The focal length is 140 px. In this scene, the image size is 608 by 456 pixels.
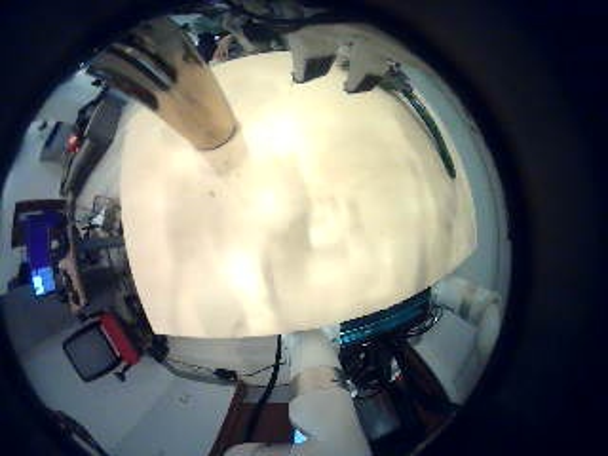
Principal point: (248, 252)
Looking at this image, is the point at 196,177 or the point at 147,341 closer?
the point at 196,177

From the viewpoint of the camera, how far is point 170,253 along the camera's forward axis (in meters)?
0.284

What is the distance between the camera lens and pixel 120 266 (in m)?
1.042

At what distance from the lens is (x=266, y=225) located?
238 mm

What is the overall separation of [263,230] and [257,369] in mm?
1335

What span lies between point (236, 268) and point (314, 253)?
0.140 meters

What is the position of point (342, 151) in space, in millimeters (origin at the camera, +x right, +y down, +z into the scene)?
(167, -186, 193)

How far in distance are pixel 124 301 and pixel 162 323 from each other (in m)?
1.267

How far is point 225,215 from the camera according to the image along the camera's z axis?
0.821 feet

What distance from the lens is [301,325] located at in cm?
24.7

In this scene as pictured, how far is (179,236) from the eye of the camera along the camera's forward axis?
274mm

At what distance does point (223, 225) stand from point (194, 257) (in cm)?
8.8

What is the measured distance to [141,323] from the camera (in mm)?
1075

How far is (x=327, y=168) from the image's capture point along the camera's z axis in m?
0.205

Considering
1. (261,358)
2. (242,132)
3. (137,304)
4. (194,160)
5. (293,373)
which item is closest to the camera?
(293,373)

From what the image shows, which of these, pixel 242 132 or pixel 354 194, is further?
pixel 242 132

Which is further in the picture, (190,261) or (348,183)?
(190,261)

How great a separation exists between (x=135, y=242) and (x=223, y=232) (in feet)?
0.828

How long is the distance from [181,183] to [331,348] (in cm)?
45.0

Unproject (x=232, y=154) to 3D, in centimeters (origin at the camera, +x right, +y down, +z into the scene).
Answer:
(-3.5, -18.5, 23.4)

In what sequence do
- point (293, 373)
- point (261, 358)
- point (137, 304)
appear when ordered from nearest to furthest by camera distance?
point (293, 373), point (261, 358), point (137, 304)

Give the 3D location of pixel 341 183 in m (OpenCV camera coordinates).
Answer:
(0.155, -0.120, 0.204)

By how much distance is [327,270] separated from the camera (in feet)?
0.742
